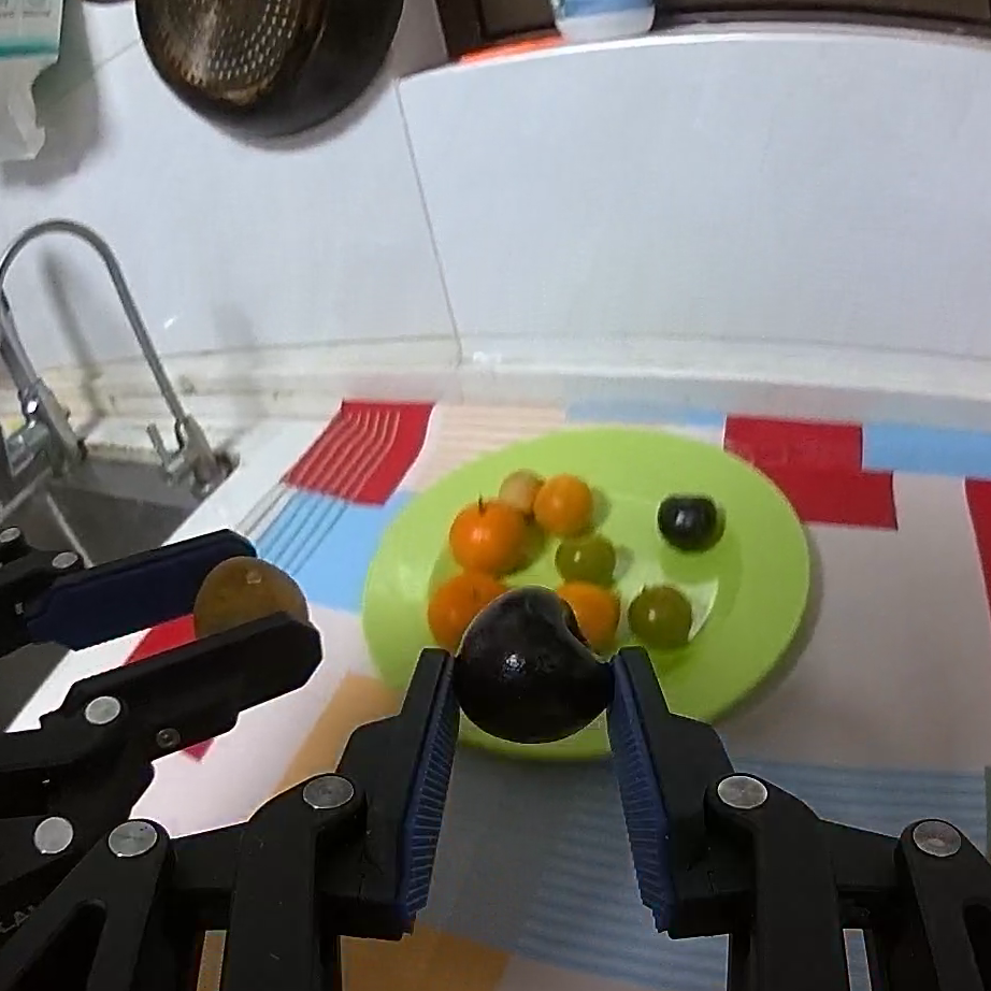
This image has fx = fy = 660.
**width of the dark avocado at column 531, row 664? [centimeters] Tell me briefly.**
2.5 cm, roughly.

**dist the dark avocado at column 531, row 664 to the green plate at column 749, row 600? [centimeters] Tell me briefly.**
About 20.5 cm.

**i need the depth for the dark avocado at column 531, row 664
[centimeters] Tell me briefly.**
Estimated at 10.8 cm.

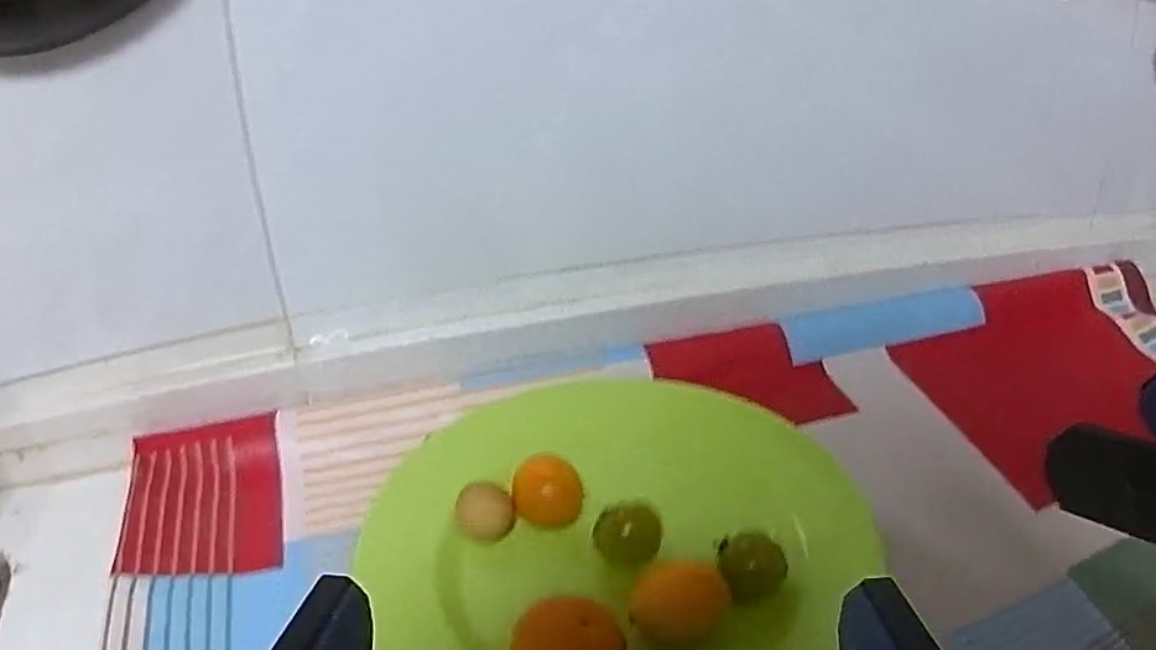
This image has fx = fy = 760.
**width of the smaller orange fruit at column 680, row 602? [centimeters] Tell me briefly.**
3.7 cm, roughly.

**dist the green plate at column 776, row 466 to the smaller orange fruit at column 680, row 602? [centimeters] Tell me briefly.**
About 10.4 cm.

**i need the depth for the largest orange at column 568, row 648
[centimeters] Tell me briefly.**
Estimated at 24.6 cm.

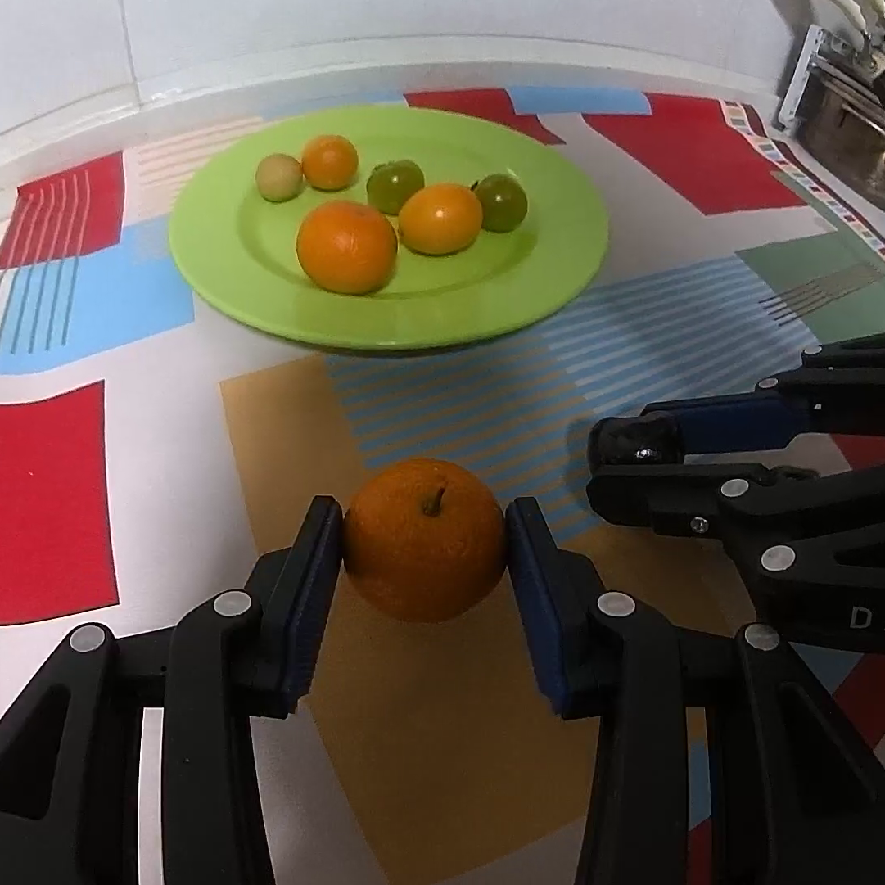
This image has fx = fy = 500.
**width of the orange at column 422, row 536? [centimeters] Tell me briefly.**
3.6 cm, roughly.

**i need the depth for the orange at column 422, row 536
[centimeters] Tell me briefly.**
Estimated at 10.2 cm.

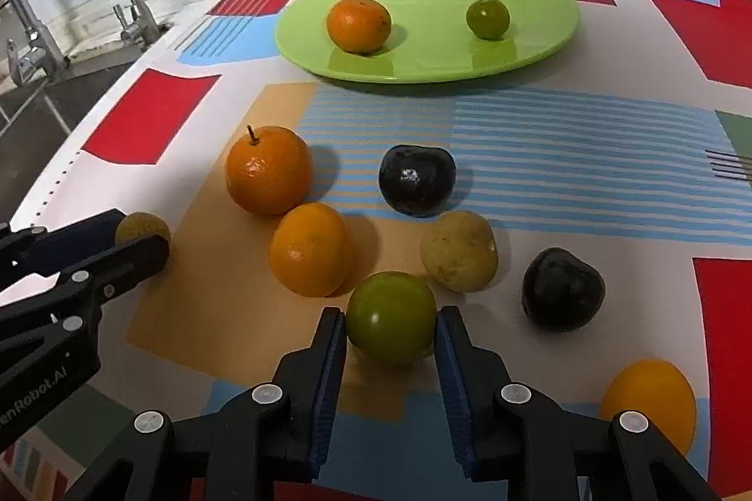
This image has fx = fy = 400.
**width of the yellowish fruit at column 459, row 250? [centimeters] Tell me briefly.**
2.6 cm, roughly.

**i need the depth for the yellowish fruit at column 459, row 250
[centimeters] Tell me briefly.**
Estimated at 12.8 cm.

